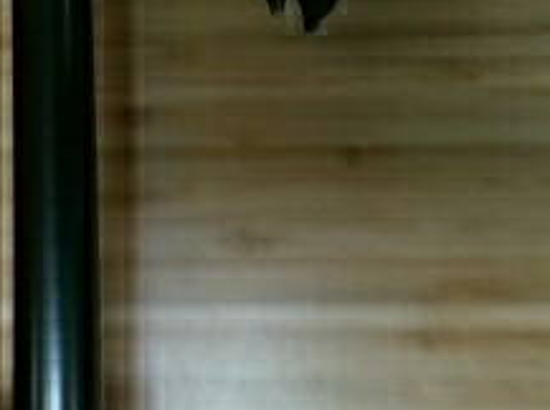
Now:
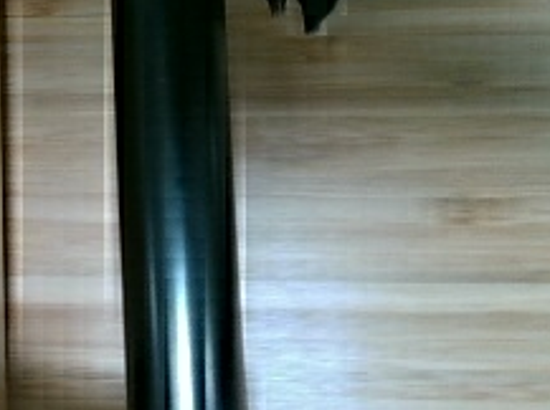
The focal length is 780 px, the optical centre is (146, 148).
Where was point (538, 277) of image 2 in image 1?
[304, 293]
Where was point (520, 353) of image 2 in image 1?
[290, 352]
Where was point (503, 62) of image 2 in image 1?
[278, 128]
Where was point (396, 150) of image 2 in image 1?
[199, 196]
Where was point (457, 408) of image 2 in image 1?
[242, 397]
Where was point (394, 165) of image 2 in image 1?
[197, 208]
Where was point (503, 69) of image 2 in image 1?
[278, 134]
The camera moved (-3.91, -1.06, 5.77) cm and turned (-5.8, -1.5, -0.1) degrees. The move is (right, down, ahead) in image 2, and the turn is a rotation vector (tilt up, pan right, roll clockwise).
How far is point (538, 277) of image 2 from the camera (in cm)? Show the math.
In image 1: (304, 293)
Lens distortion: small
Corrected for the turn = (304, 293) rotated by (5.8, 1.5, 0.1) degrees = (323, 213)
Disparity in x = 323 - 538 = -215 px
Pixels from centre = 323 - 146 = 177 px
Depth = (focal length * move right - pixels from centre * move ahead) / disparity = (780 * (-3.91) - 177 * 5.77) / (-215) = (-3049.8 - 1021.29) / (-215) = -4071.09 / (-215) = 18.9 cm
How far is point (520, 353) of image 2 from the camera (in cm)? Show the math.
In image 1: (290, 352)
Lens distortion: small
Corrected for the turn = (290, 352) rotated by (5.8, 1.5, 0.1) degrees = (308, 271)
Disparity in x = 308 - 520 = -212 px
Pixels from centre = 308 - 146 = 162 px
Depth = (focal length * move right - pixels from centre * move ahead) / disparity = (780 * (-3.91) - 162 * 5.77) / (-212) = (-3049.8 - 934.74) / (-212) = -3984.54 / (-212) = 18.8 cm
